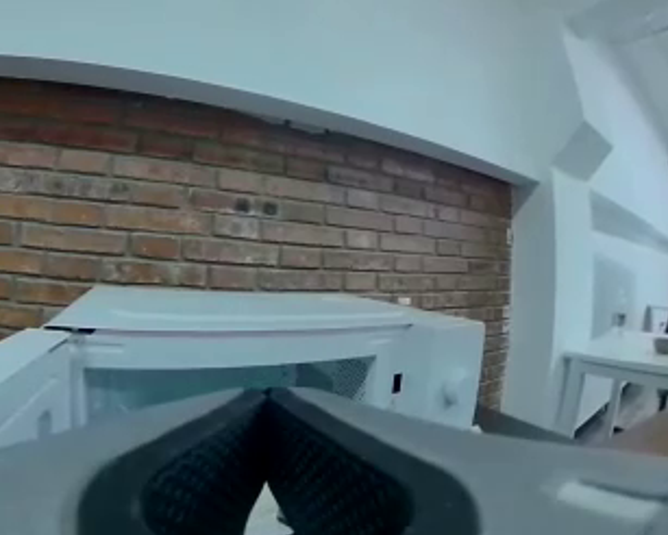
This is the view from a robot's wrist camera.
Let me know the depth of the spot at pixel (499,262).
about 1293 millimetres

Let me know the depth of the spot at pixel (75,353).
about 196 millimetres

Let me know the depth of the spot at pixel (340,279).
about 907 millimetres

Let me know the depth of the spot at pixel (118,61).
about 478 millimetres

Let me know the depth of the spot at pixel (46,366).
about 146 millimetres

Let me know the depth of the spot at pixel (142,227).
about 640 millimetres

